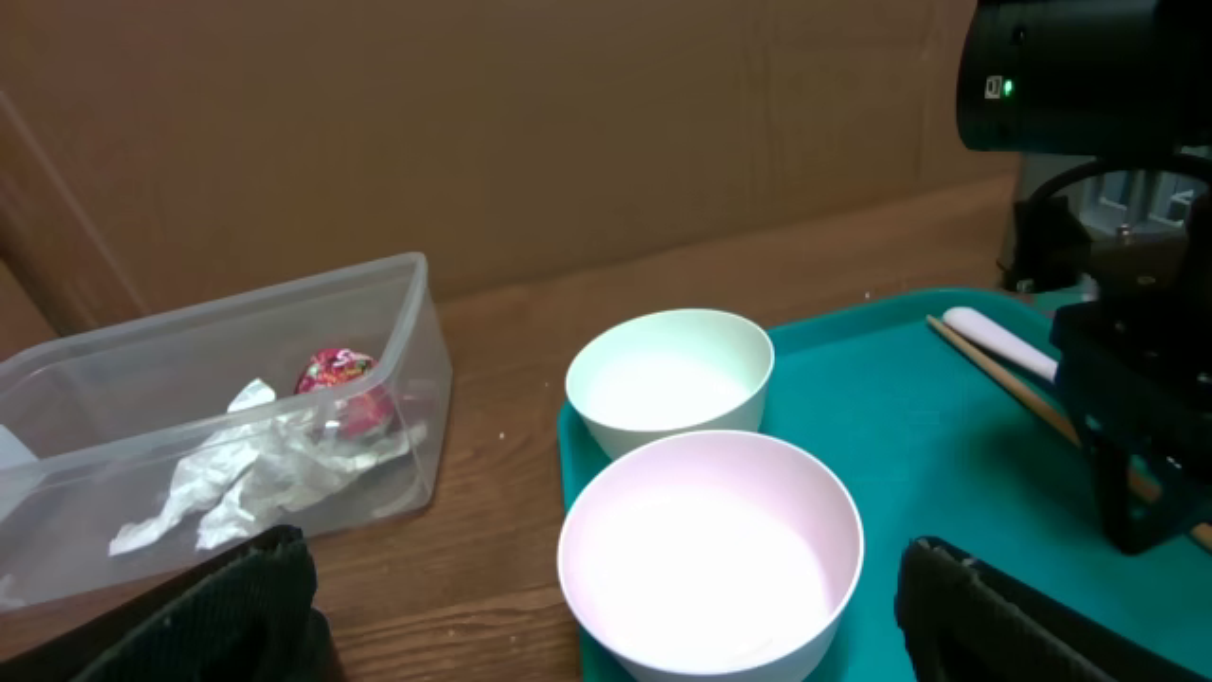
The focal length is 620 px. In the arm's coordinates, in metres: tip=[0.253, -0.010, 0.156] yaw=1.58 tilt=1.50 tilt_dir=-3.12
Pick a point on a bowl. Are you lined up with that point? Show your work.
Bowl: pixel (709, 556)
Spot straight below the gripper: below the image
Error right in the image ≈ 0.017 m
Error up in the image ≈ 0.126 m
Image right, in the arm's axes = (cos(yaw), sin(yaw)) = (cos(1.58), sin(1.58)) = (-0.009, 1.000)
Image up, in the arm's axes = (-sin(yaw), cos(yaw)) = (-1.000, -0.009)
Move = error right · image right + error up · image up = 0.017 · (-0.009, 1.000) + 0.126 · (-1.000, -0.009) = (-0.126, 0.016) m
New position = tip + move = (0.253, -0.010) + (-0.126, 0.016) = (0.127, 0.006) m
Length of the move = √((-0.126)² + 0.016²) = 0.127 m
Lined up (within 0.02 m)? 0.127 ≥ 0.02, so no
